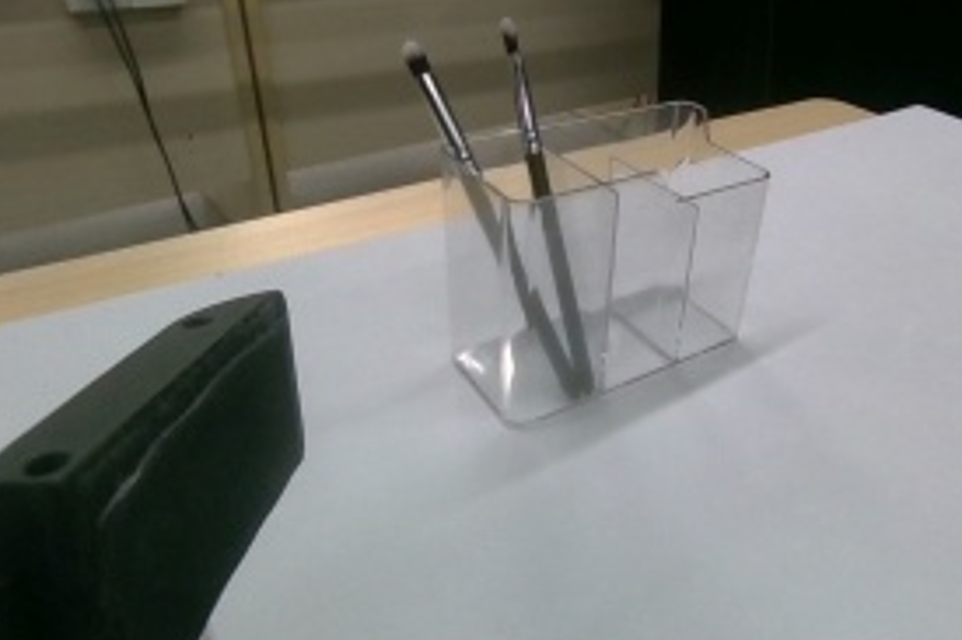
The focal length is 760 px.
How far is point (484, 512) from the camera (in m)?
0.266
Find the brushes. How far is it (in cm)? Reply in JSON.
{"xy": [533, 141], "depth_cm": 30.5}
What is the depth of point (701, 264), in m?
0.319
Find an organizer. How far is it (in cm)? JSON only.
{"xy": [606, 260], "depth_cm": 28.5}
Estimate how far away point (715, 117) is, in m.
1.605
